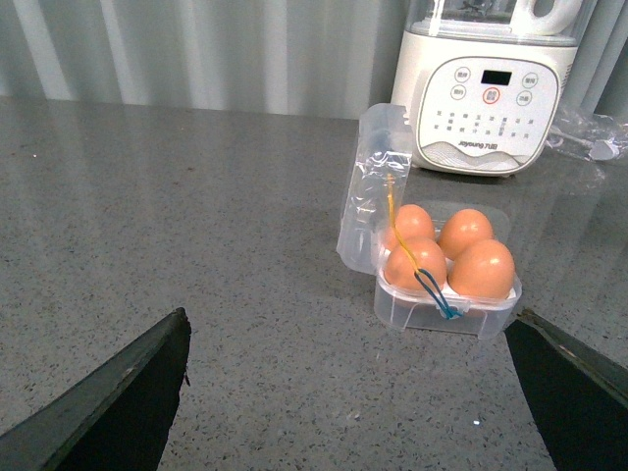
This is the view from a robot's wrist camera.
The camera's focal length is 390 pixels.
Along the approach axis, how far is the white kitchen machine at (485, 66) ahead of the jaws (cm)? Use a full sentence.
Answer:
Projected onto the approach axis, the distance from the fingertips to the white kitchen machine comes to 40 centimeters.
Along the approach axis, how far is the egg at (483, 270) ahead of the jaws (cm)? Use a full sentence.
Answer:
Projected onto the approach axis, the distance from the fingertips to the egg at (483, 270) comes to 14 centimeters.
how far up or down should you move the gripper, in its own frame, to line up on the white kitchen machine (cm)? Use a full sentence.
Answer:
In the gripper frame, the vertical correction needed to align with the white kitchen machine is 2 centimeters up.
Which way is the white kitchen machine, left or right of the gripper jaws? Use a full sentence.
Answer:
For alignment with the white kitchen machine, the direction of travel is right.
